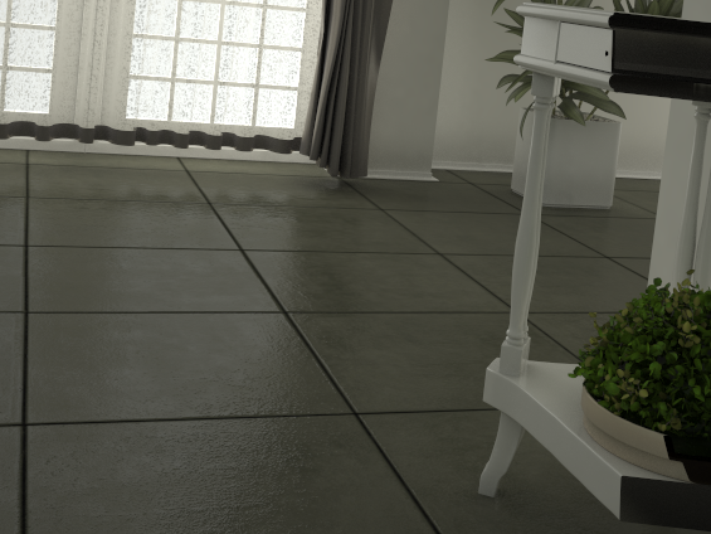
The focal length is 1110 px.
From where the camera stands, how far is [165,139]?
4.35 m

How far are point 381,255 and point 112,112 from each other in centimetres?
143

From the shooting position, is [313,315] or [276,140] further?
[276,140]

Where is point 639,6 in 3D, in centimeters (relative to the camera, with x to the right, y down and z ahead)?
(115, -104, 436)

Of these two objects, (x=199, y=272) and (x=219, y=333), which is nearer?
(x=219, y=333)

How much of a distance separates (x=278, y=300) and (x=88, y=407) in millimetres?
807

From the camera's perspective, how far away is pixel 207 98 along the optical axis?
435cm

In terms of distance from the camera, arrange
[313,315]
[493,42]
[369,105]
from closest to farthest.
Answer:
[313,315] < [369,105] < [493,42]

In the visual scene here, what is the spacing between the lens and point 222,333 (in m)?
2.55

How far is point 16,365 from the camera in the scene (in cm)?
226

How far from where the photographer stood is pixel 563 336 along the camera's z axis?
275cm

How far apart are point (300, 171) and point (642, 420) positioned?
3.22 m

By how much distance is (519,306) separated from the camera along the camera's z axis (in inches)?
70.6

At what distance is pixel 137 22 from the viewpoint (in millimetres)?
4124

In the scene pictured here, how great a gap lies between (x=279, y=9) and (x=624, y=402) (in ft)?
10.3

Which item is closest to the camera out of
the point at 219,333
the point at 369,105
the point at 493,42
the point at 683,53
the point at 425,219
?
the point at 683,53

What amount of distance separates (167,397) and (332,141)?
2173mm

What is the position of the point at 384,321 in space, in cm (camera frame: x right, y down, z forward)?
(7, 13, 274)

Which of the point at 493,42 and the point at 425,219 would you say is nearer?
the point at 425,219

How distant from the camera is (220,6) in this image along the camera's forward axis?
168 inches

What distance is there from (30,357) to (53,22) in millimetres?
2083

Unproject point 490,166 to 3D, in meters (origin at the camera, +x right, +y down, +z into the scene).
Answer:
(0.62, -0.46, 5.12)

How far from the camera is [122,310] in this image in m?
2.65
